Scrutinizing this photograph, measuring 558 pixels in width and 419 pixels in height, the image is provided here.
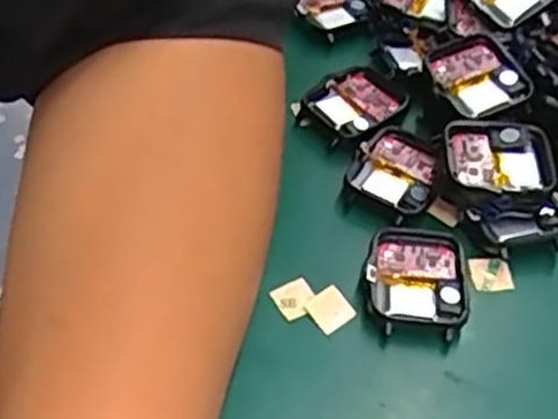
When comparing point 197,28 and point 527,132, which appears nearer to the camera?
point 197,28

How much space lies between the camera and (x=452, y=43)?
0.381 metres

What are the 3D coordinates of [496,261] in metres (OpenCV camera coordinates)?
(0.087, 0.021, 0.319)

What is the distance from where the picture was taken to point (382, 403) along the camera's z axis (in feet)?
0.924

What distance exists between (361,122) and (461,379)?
0.410ft

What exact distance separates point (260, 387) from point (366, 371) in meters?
0.039

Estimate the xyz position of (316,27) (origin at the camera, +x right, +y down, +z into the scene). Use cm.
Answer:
(1.9, -9.3, 40.3)

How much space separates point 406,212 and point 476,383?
75 millimetres

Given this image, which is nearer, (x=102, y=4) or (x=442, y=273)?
(x=102, y=4)

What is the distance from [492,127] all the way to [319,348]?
4.68 inches

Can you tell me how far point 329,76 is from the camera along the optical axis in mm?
373

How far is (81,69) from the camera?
0.279 meters

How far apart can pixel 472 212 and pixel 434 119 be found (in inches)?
2.42

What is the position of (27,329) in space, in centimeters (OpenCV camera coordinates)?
(-7.6, 3.6, 23.8)

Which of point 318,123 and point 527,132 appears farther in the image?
point 318,123

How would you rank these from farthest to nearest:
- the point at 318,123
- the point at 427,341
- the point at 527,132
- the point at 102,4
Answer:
the point at 318,123
the point at 527,132
the point at 427,341
the point at 102,4

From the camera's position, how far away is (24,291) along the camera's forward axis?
0.815 ft

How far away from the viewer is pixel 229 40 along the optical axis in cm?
28.2

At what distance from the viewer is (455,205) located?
32.5 centimetres

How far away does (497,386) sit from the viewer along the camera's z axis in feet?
0.954

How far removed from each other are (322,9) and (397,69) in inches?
2.51

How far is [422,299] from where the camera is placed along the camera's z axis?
0.302 metres

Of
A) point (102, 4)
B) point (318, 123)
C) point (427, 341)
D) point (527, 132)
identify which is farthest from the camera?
point (318, 123)
